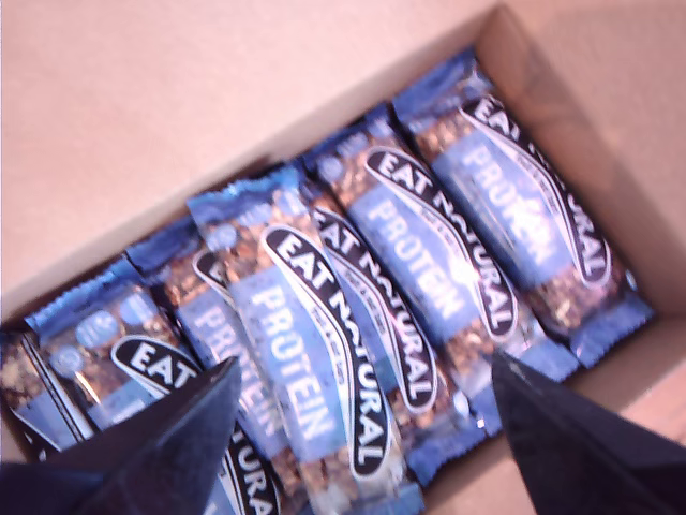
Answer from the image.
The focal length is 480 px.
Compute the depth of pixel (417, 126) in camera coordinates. 20.4 centimetres.
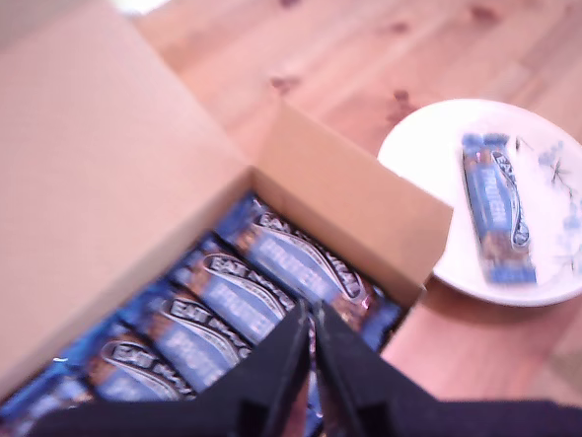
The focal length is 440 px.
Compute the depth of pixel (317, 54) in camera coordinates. 55.0 centimetres.
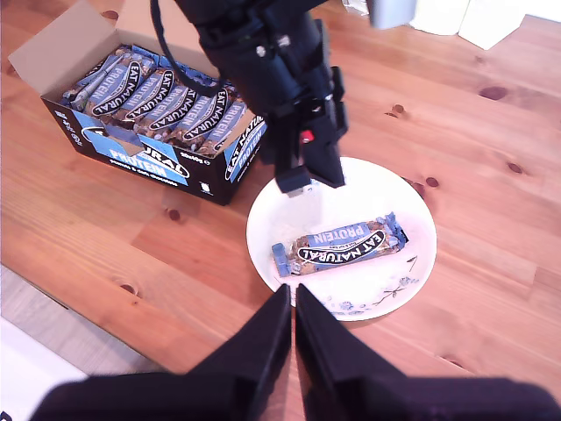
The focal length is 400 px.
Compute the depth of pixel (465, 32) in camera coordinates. 62.8 centimetres.
